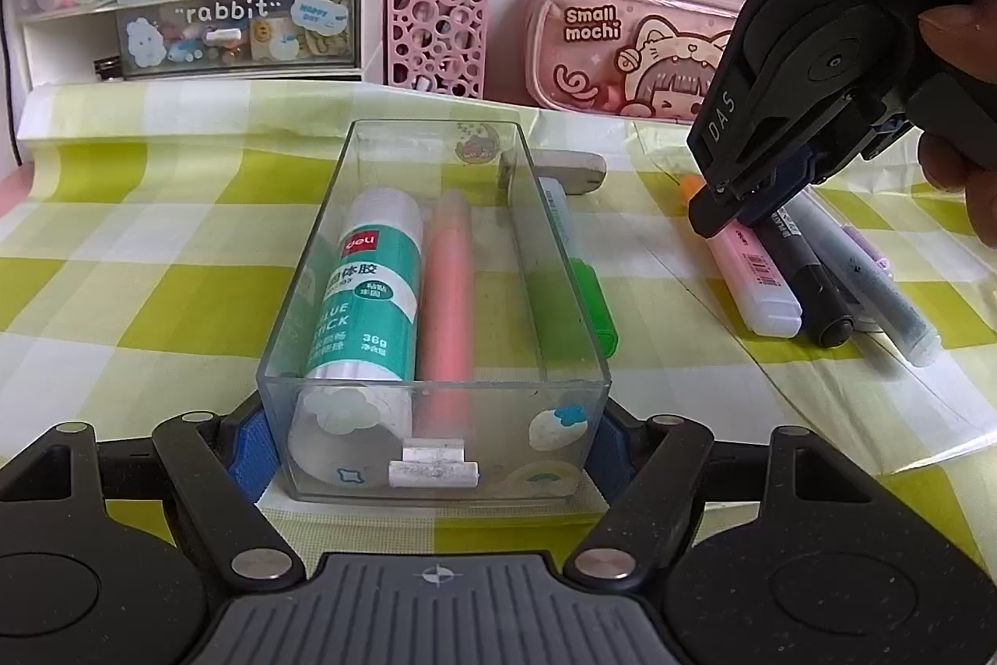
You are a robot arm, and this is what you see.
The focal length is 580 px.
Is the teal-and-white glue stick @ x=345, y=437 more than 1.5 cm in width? yes
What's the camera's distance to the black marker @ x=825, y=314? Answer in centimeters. The black marker @ x=825, y=314 sits about 18.1 cm away.
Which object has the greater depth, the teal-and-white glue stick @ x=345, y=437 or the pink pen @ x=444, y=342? The pink pen is deeper.
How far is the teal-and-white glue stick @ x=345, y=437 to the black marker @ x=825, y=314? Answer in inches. Looks like 7.0 in.
